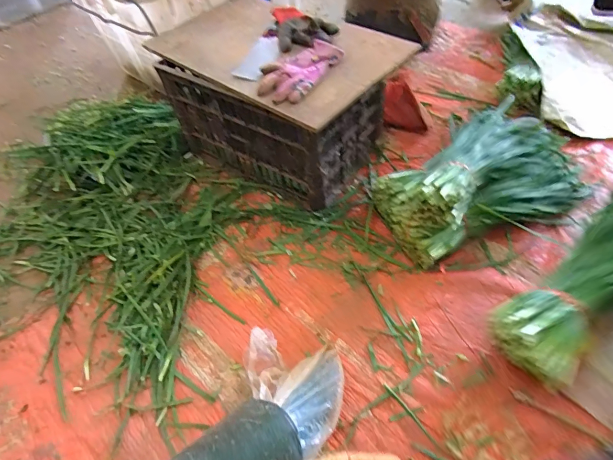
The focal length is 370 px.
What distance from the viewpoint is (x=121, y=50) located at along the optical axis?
128.4 centimetres

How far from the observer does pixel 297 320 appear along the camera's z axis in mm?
769

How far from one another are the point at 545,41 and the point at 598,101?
0.268 meters

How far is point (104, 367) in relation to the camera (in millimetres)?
746

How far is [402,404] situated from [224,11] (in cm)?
103.0

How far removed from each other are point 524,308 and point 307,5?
1.601 m

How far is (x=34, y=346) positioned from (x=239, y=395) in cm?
45.9

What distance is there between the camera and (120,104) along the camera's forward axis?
1.068 metres

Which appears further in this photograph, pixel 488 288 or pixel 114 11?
pixel 114 11

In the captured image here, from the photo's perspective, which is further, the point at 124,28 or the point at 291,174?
the point at 124,28

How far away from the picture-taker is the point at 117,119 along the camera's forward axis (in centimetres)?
106.4

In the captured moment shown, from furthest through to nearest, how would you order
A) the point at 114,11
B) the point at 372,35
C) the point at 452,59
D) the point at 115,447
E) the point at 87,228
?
the point at 452,59 → the point at 114,11 → the point at 87,228 → the point at 372,35 → the point at 115,447

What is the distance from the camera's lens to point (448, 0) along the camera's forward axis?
5.257ft

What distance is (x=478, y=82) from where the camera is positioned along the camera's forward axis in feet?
3.898

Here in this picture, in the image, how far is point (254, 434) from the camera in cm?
49.4

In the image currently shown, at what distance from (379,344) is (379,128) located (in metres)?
0.555

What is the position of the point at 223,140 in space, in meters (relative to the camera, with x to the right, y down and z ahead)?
(-0.217, -0.233, 0.970)

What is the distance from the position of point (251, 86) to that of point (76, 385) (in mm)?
690

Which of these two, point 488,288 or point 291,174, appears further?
point 291,174

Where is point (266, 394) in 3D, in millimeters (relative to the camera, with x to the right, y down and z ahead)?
(-68, 275, 624)

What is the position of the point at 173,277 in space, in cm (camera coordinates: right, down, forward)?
(-28.7, 10.2, 80.5)

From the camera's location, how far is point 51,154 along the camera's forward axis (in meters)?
1.042

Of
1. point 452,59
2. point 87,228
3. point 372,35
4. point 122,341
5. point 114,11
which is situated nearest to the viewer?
point 122,341
